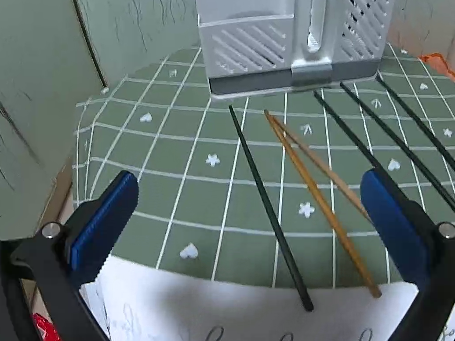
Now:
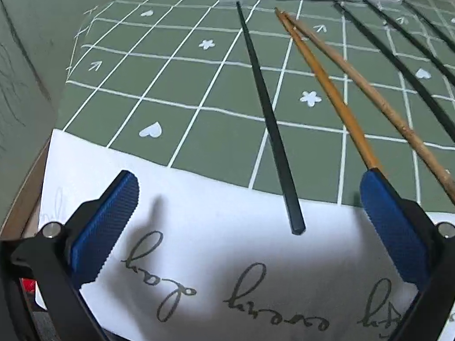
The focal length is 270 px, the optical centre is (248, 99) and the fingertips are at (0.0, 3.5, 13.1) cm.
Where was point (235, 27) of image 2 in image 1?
[233, 137]
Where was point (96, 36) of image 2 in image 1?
[104, 147]
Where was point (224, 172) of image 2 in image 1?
[253, 278]
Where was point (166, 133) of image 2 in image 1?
[202, 253]
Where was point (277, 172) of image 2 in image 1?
[288, 270]
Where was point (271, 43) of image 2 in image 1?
[267, 155]
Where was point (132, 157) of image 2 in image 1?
[181, 275]
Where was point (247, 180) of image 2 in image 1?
[270, 282]
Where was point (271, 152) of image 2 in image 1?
[282, 257]
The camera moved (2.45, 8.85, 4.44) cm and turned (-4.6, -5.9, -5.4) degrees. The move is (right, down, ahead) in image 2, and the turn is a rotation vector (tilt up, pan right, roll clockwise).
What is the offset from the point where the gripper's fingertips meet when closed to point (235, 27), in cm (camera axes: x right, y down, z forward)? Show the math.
In image 1: (233, 137)
Lens distortion: small
Corrected for the turn = (233, 137) rotated by (4.6, 5.9, 5.4) degrees = (258, 115)
Disparity in y = 115 − 27 = 88 px
Pixels from centre = 115 − 99 = 16 px
Depth = (focal length × move down − pixels from centre × move ahead) ÷ disparity = (270 × 8.85 − 16 × 4.44) ÷ 88 = (2389.5 − 71.04) ÷ 88 = 2318.46 ÷ 88 = 26.3 cm
Right of the camera ≈ -1.3 cm
Down from the camera ≈ -7.3 cm
From the fingertips = (right, down, depth) − fingertips = (-1.3, -7.3, 26.3) − (0.0, 3.5, 13.1) = (-1.3, -10.8, 13.2) cm
Would closing now pinch that exact spot? no
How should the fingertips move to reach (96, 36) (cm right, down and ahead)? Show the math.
In image 1: (104, 147)
Lens distortion: too large to triangulate
Depth by eye ≈ 26.0 cm
Right of the camera ≈ -16.7 cm
Down from the camera ≈ -7.1 cm
From the fingertips = (right, down, depth) − fingertips = (-16.7, -7.1, 26.0) − (0.0, 3.5, 13.1) = (-16.7, -10.6, 12.9) cm
Would closing now pinch that exact spot? no
